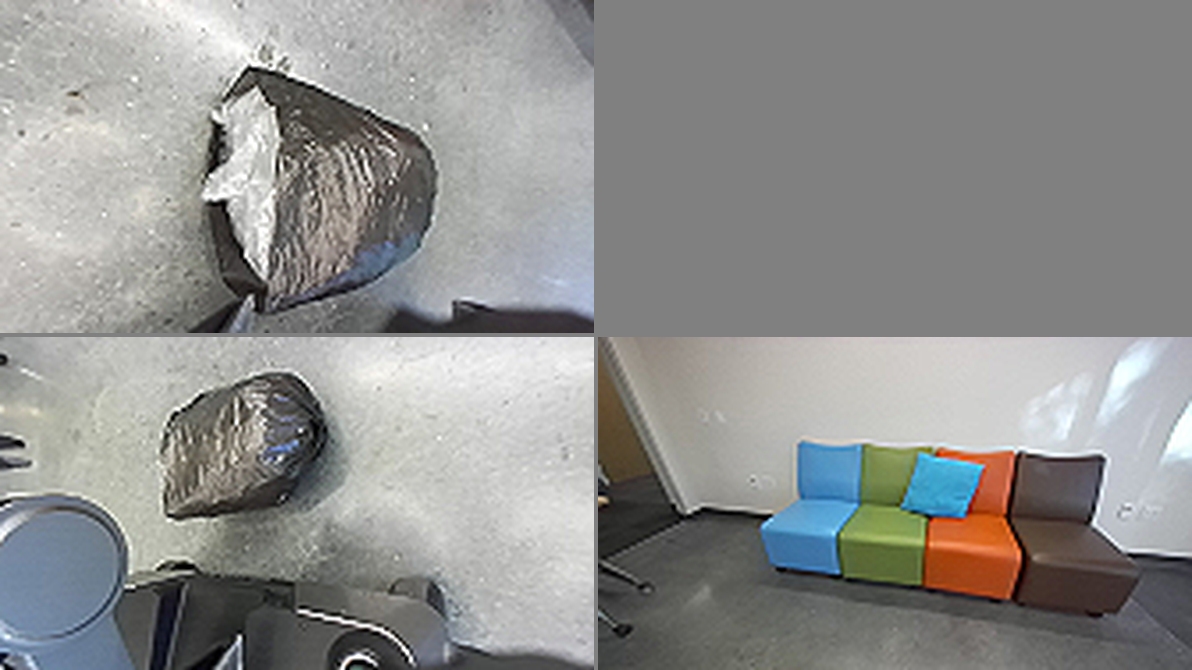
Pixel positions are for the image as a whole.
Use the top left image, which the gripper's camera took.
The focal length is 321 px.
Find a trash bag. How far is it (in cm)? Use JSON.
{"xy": [355, 196], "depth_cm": 40.4}
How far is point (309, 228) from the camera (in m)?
0.374
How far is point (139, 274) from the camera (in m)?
0.479
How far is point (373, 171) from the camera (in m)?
0.419
